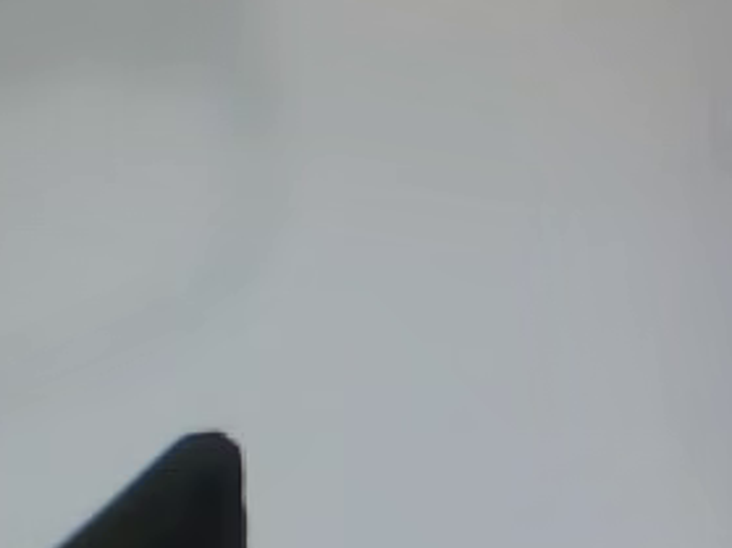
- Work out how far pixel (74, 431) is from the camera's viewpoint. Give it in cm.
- Roughly 42.7 cm.
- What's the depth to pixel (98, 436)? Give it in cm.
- Approximately 42.6 cm.
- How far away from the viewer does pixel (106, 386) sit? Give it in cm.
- I'd estimate 42.7 cm.
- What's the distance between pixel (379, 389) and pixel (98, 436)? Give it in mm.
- Roughly 89 mm.
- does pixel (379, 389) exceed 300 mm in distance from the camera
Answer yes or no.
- yes
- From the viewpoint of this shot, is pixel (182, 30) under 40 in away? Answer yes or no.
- yes
